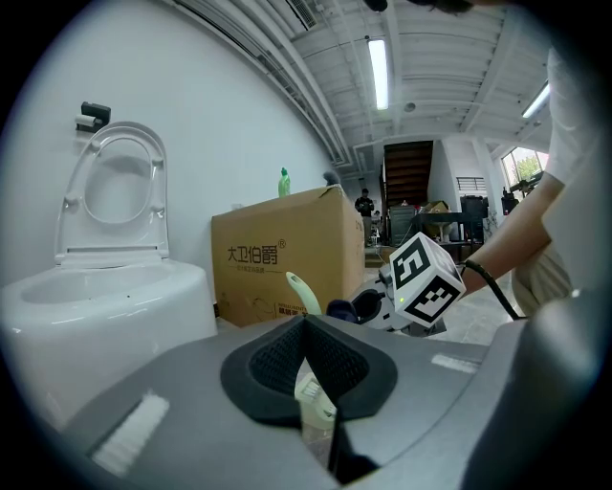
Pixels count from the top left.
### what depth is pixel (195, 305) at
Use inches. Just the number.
4.5

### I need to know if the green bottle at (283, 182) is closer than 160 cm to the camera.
yes

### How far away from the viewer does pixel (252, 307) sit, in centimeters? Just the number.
63.8

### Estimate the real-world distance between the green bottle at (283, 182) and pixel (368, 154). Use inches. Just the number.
141.0

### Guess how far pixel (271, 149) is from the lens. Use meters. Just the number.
1.323

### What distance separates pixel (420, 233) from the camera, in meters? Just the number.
0.152

